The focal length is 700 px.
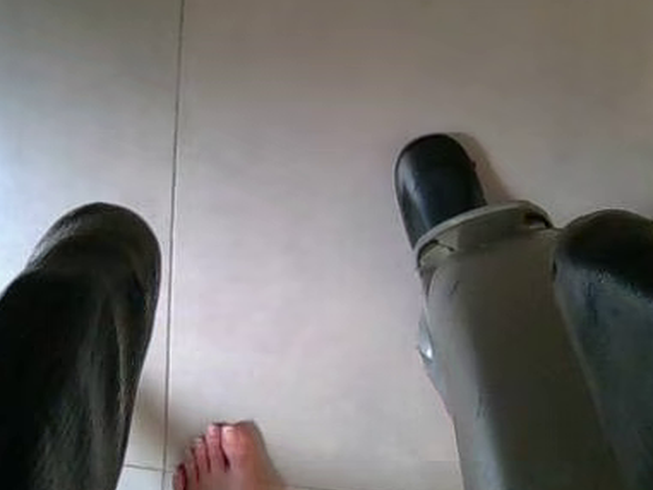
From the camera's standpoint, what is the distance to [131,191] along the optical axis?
0.658m

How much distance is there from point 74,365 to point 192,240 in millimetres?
602

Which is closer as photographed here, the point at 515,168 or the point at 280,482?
the point at 515,168

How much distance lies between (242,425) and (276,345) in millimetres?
91

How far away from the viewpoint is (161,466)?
0.717 metres

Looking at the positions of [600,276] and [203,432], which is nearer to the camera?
[600,276]

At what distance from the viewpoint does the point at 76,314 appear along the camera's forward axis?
73 mm

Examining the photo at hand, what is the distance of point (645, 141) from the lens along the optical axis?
1.980 ft

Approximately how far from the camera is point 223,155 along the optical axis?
64.0 centimetres

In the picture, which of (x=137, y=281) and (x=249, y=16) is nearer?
(x=137, y=281)

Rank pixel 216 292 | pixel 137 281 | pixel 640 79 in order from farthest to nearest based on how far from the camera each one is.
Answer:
1. pixel 216 292
2. pixel 640 79
3. pixel 137 281

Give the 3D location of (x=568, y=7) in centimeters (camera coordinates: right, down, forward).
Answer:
(20.3, -20.0, 58.6)

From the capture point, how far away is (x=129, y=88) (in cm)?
63.3

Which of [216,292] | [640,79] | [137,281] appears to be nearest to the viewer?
[137,281]

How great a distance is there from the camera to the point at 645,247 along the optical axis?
0.289 ft

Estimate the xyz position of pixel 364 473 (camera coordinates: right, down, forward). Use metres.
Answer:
(0.036, 0.222, 0.696)

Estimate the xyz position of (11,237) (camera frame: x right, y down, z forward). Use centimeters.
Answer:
(-30.8, -0.8, 68.0)

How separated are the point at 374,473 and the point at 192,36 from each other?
1.465 ft

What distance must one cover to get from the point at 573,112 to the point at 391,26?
0.567 ft

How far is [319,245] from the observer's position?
25.62 inches

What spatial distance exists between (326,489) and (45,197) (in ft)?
1.293

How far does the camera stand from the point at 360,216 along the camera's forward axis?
641 mm

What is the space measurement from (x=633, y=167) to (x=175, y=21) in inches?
16.54
